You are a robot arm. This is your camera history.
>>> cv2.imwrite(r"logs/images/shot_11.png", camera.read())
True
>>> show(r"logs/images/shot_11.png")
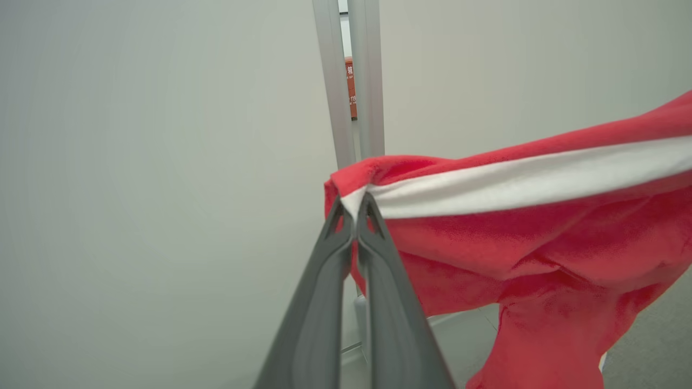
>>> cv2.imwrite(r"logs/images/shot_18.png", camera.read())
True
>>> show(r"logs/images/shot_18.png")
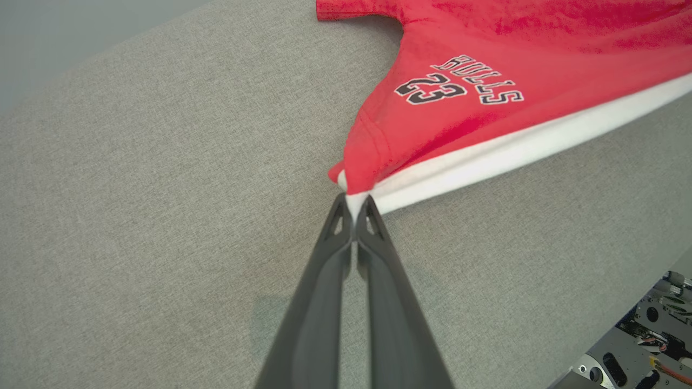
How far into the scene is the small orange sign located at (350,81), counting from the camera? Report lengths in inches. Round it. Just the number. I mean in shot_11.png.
14
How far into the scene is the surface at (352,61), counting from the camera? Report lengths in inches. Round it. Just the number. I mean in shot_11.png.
14
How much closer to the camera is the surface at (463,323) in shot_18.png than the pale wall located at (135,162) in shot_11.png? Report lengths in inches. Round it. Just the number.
4
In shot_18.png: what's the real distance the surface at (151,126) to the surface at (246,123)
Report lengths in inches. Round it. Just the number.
3
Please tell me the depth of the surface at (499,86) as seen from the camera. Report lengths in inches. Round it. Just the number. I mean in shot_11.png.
16
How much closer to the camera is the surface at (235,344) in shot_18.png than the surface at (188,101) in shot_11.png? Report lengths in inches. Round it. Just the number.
4
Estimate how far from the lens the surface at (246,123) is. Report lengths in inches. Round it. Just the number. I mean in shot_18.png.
9
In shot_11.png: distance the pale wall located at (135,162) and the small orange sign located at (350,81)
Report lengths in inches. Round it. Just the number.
11
